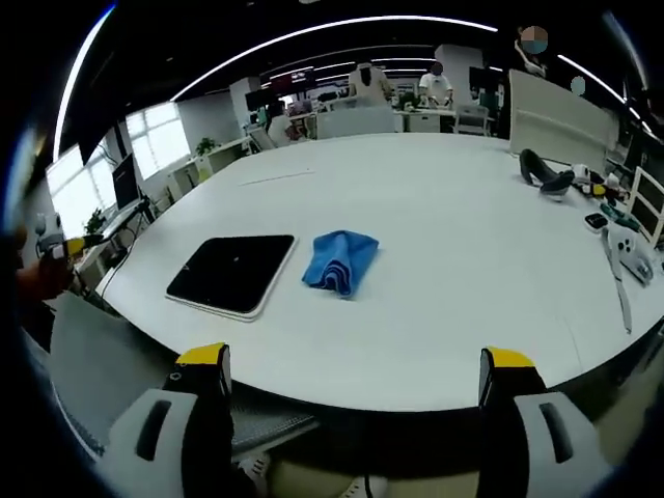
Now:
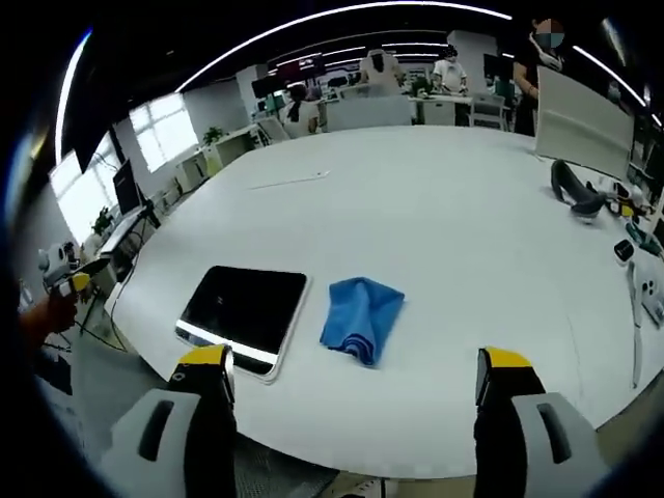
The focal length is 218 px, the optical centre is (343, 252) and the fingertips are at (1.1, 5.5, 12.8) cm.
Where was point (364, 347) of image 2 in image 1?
[342, 274]
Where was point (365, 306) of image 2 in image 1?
[344, 250]
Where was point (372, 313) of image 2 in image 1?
[350, 257]
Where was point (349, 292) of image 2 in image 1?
[330, 242]
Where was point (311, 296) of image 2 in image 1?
[297, 251]
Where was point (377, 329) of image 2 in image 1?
[354, 268]
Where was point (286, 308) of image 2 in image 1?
[273, 262]
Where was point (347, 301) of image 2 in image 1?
[328, 249]
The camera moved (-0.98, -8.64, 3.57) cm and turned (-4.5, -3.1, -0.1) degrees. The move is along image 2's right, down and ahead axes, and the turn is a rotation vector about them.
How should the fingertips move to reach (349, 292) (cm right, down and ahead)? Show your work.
Same point in image 1: (330, 242)
Lens distortion: small
Corrected for the turn = (330, 242) rotated by (4.5, 3.1, 0.1) degrees = (342, 225)
Parallax in y = 225 - 292 = -67 px
Pixels from centre = 225 - 252 = -27 px
Depth = (focal length * move down - pixels from centre * move ahead) / parallax = (218 * (-8.64) - (-27) * 3.57) / (-67) = (-1883.52 - (-96.39)) / (-67) = -1787.13 / (-67) = 26.7 cm
Right of the camera = (x - centre x) * depth / focal length = (349 - 343) * 26.7 / 218 = 0.7 cm
Down from the camera = (y - centre y) * depth / focal length = (292 - 252) * 26.7 / 218 = 4.9 cm
From the fingertips = (right, down, depth) - fingertips = (0.7, 4.9, 26.7) - (1.1, 5.5, 12.8) = (-0.4, -0.6, 13.9) cm
Between the fingers? no
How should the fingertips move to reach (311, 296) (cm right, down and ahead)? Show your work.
Same point in image 1: (297, 251)
Lens distortion: small
Corrected for the turn = (297, 251) rotated by (4.5, 3.1, 0.1) degrees = (309, 234)
Parallax in y = 234 - 296 = -62 px
Pixels from centre = 234 - 252 = -18 px
Depth = (focal length * move down - pixels from centre * move ahead) / parallax = (218 * (-8.64) - (-18) * 3.57) / (-62) = (-1883.52 - (-64.26)) / (-62) = -1819.26 / (-62) = 29.3 cm
Right of the camera = (x - centre x) * depth / focal length = (311 - 343) * 29.3 / 218 = -4.3 cm
Down from the camera = (y - centre y) * depth / focal length = (296 - 252) * 29.3 / 218 = 5.9 cm
From the fingertips = (right, down, depth) - fingertips = (-4.3, 5.9, 29.3) - (1.1, 5.5, 12.8) = (-5.4, 0.4, 16.5) cm
Between the fingers? no
